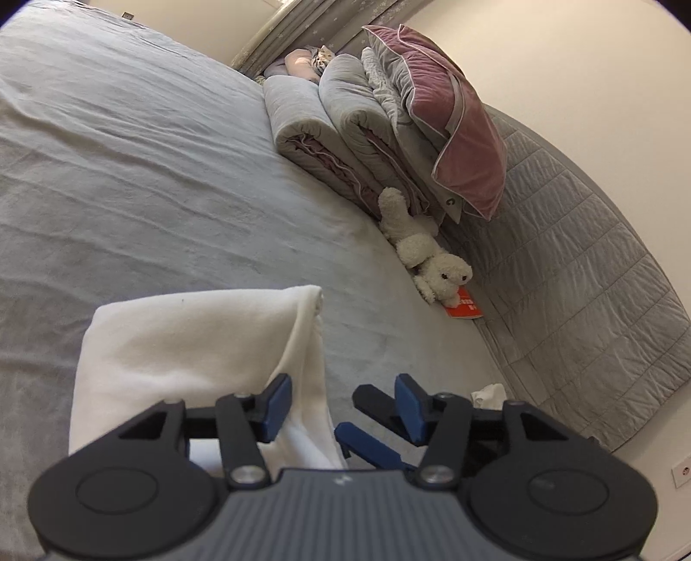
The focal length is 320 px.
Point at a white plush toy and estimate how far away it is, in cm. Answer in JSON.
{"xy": [442, 271], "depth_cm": 75.1}
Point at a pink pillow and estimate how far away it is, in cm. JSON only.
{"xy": [442, 102], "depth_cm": 57.2}
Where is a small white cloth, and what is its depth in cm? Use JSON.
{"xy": [195, 347], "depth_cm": 16.7}
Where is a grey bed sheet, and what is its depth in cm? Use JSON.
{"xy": [145, 178], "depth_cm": 31.4}
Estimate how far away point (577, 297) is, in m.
0.781
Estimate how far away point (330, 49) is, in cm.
184.6
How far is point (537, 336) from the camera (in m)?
0.816
